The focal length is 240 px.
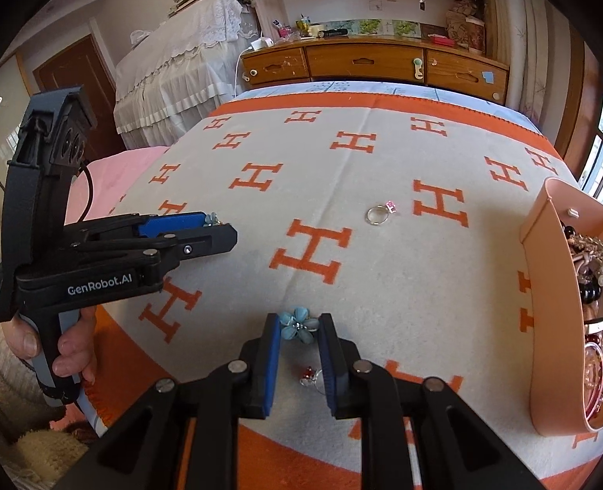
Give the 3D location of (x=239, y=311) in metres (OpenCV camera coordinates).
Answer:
(-0.039, 0.042, 0.144)

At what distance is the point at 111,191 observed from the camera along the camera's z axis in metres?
0.669

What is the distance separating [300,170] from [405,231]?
0.383 feet

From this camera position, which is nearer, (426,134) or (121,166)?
(426,134)

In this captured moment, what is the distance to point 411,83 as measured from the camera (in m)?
0.719

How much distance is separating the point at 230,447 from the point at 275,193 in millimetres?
192

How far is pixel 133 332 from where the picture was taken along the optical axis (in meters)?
0.148

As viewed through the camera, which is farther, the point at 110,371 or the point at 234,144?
the point at 234,144

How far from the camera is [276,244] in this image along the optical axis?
6.73 inches

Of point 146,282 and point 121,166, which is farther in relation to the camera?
point 121,166

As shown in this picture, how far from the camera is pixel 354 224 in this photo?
169 mm

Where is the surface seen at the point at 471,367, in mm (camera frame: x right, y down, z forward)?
(93, 65, 93)

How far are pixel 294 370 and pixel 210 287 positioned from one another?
84 millimetres

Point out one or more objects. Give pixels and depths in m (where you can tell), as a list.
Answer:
- red stone (311, 375): 0.109 m
- orange jewelry box (549, 301)
- pink cover (113, 171): 0.806 m
- pink stone (377, 215): 0.170 m

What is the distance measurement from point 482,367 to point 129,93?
229.5 centimetres

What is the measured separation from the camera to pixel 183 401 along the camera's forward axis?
6.0 centimetres

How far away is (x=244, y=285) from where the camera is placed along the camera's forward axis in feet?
0.510

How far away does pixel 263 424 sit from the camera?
0.098 m
